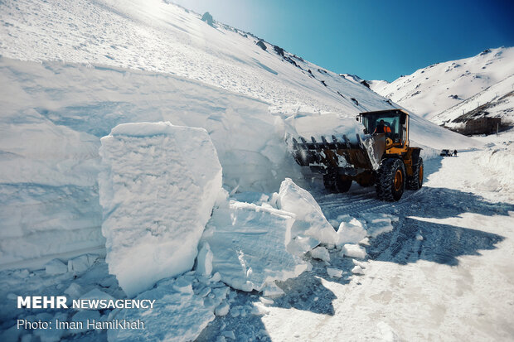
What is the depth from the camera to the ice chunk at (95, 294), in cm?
199.0
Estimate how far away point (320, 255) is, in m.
2.947
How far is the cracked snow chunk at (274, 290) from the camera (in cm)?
225.8
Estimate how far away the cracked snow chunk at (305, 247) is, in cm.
292.2
